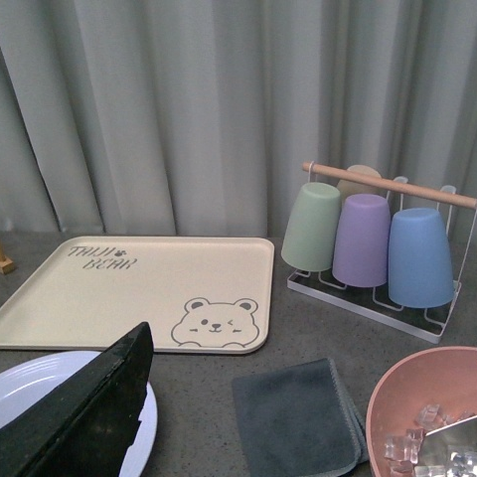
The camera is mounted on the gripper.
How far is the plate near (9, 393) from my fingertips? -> 44.9 centimetres
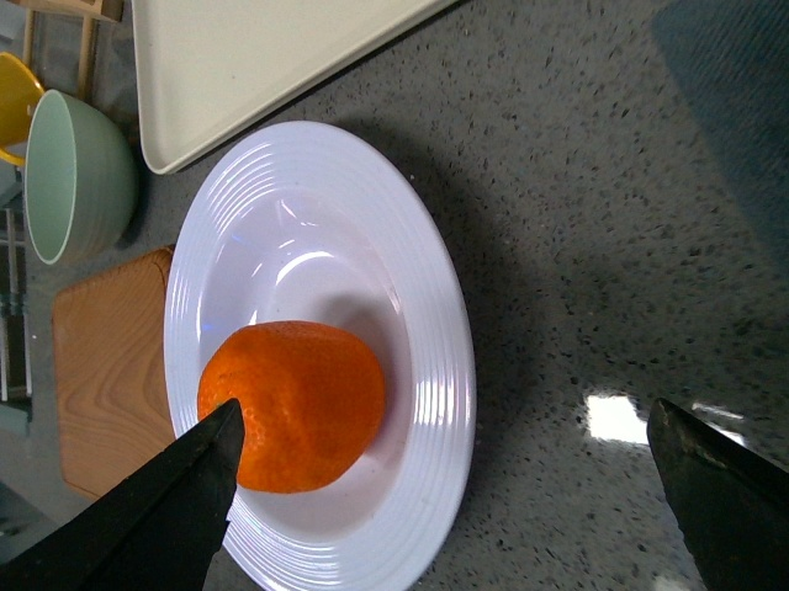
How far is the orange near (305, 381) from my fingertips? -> 8.6 centimetres
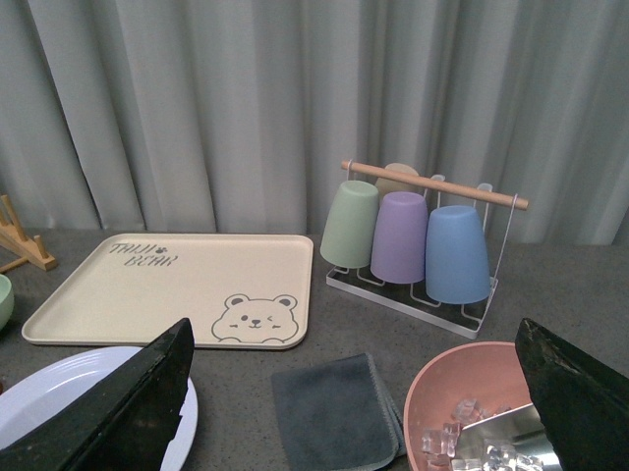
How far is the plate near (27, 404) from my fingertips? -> 45.0 centimetres
